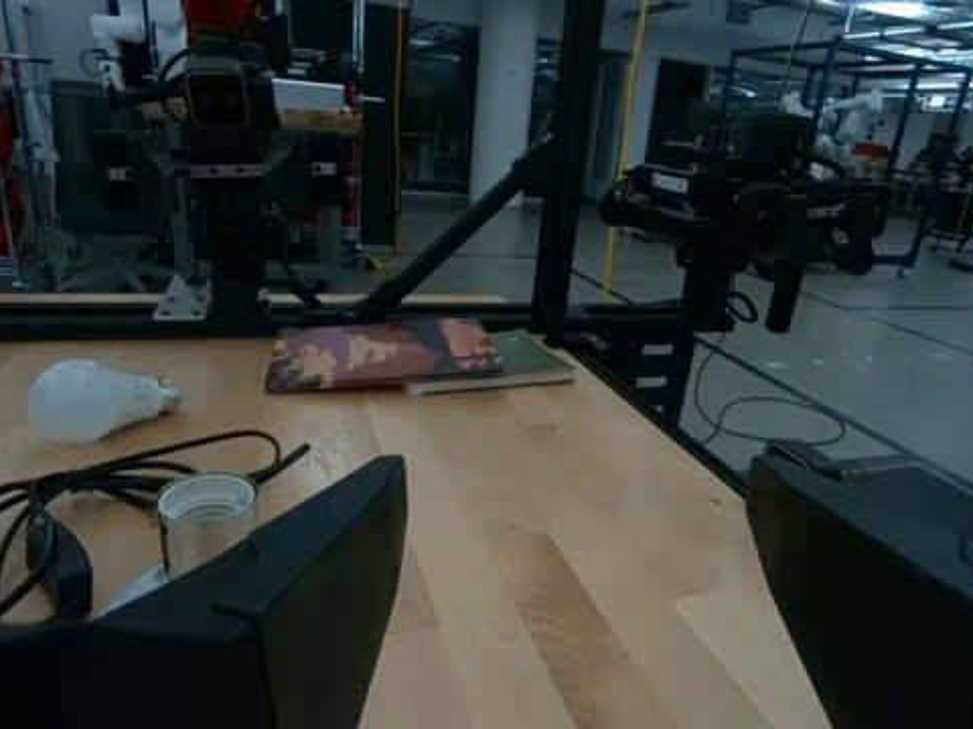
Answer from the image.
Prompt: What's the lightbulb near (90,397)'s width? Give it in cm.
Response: 4.7 centimeters

